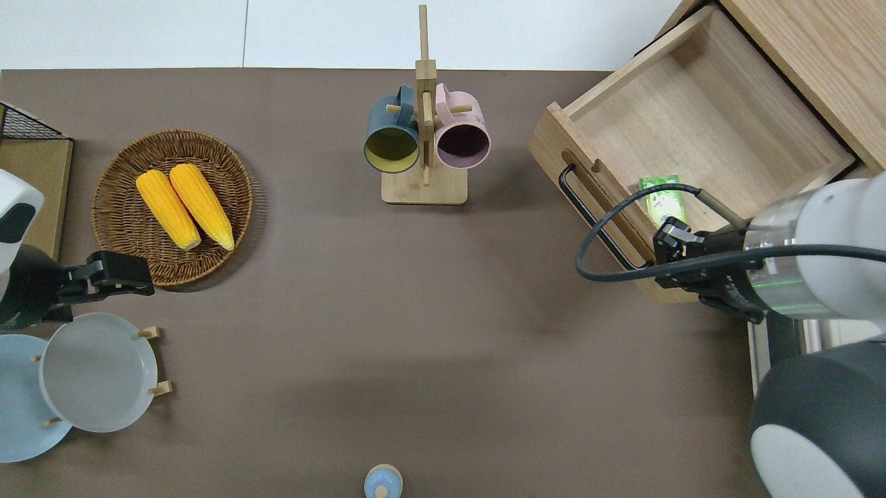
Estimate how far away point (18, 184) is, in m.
0.347
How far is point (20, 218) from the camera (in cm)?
34.7
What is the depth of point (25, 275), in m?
0.376
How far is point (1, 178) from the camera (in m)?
0.345
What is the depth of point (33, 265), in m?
0.386
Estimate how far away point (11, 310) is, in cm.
37.0
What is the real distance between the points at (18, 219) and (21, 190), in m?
0.021
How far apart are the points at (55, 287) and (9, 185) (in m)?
0.099
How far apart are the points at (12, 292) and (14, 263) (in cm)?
2.3
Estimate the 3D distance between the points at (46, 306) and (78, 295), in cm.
4.3
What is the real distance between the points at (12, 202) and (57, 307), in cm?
13.0
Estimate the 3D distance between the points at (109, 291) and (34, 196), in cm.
13.7
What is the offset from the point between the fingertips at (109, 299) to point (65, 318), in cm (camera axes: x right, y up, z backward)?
-3.7, -1.9, 1.3
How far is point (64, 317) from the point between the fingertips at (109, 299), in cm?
4.4
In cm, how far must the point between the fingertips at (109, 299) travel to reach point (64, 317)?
4.4
